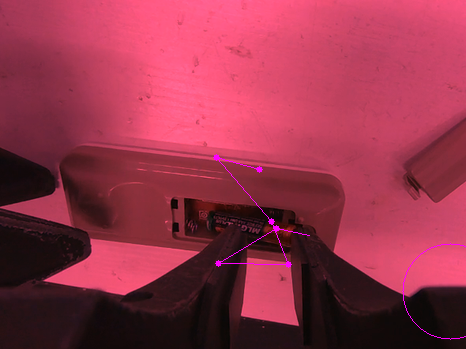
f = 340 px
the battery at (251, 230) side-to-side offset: 0.7 cm left.
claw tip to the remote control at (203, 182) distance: 3.5 cm.
